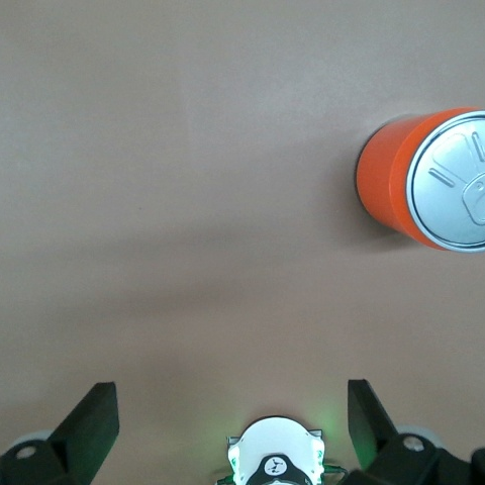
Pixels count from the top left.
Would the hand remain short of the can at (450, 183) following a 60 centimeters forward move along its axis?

no

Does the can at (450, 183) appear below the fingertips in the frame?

no

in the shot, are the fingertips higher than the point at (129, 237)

no

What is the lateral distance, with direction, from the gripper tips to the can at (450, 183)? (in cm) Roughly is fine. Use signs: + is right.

23

